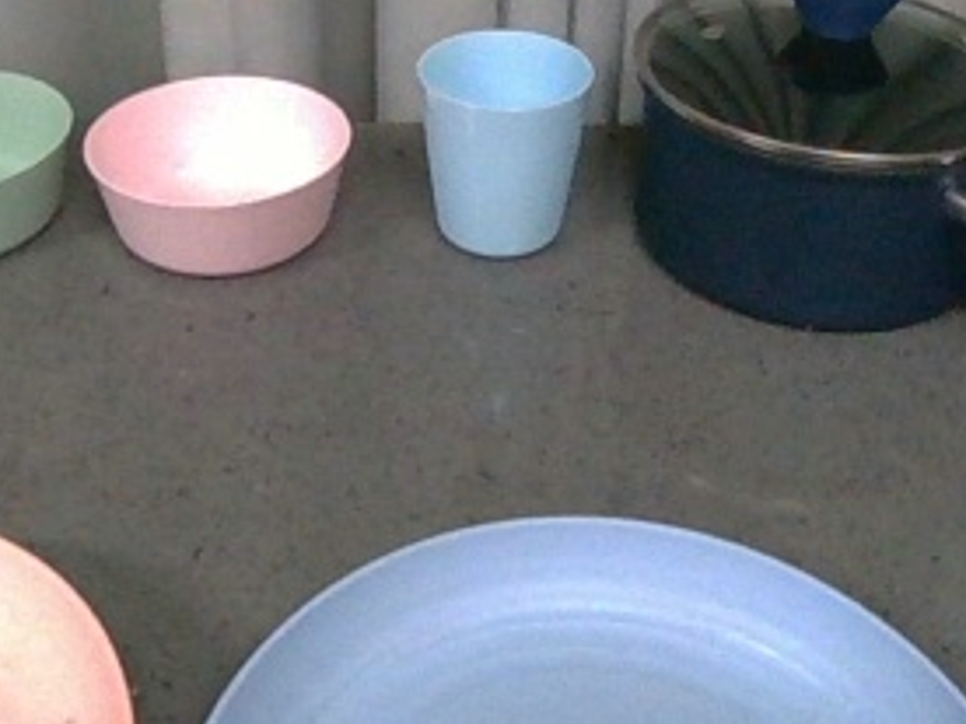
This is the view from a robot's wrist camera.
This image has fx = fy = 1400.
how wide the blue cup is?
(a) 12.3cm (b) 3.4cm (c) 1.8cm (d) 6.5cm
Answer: d
